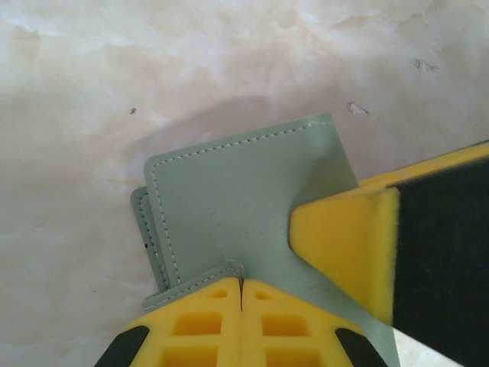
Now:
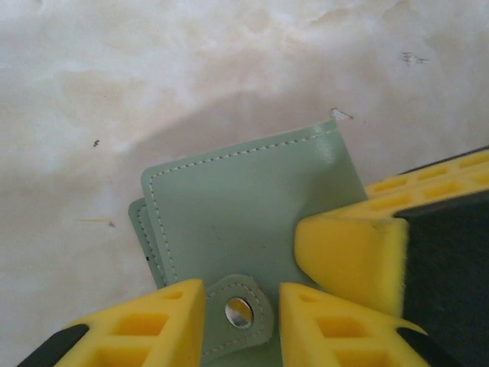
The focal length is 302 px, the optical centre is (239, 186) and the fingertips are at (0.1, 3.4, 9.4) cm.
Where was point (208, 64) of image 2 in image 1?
[241, 51]
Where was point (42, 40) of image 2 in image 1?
[93, 14]
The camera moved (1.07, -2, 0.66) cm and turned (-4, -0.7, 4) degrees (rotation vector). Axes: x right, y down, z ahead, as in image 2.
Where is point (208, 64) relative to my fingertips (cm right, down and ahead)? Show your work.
Same point in image 1: (241, 51)
Lens distortion: small
With the camera's turn undone = (241, 51) rotated by (4, 0.7, -4) degrees = (234, 25)
Parallax in y = 25 - 64 = -39 px
Pixels from centre = 25 - 186 = -161 px
Depth = (focal length * move down - pixels from centre * move ahead) / parallax = (302 * (-2) - (-161) * 0.66) / (-39) = (-604 - (-106.26)) / (-39) = -497.74 / (-39) = 12.8 cm
Right of the camera = (x - centre x) * depth / focal length = (208 - 239) * 12.8 / 302 = -1.3 cm
Down from the camera = (y - centre y) * depth / focal length = (64 - 186) * 12.8 / 302 = -5.2 cm
From the fingertips = (right, down, depth) - fingertips = (-1.3, -5.2, 12.8) - (0.1, 3.4, 9.4) = (-1.4, -8.6, 3.4) cm
Between the fingers? no
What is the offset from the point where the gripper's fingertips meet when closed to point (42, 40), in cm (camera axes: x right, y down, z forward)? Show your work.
Same point in image 1: (93, 14)
Lens distortion: small
With the camera's turn undone = (93, 14) rotated by (4, 0.7, -4) degrees = (79, -3)
Parallax in y = -3 - 40 = -43 px
Pixels from centre = -3 - 186 = -189 px
Depth = (focal length * move down - pixels from centre * move ahead) / parallax = (302 * (-2) - (-189) * 0.66) / (-43) = (-604 - (-124.74)) / (-43) = -479.26 / (-43) = 11.1 cm
Right of the camera ≈ -7.4 cm
Down from the camera ≈ -5.4 cm
From the fingertips = (right, down, depth) - fingertips = (-7.4, -5.4, 11.1) - (0.1, 3.4, 9.4) = (-7.5, -8.8, 1.7) cm
Between the fingers? no
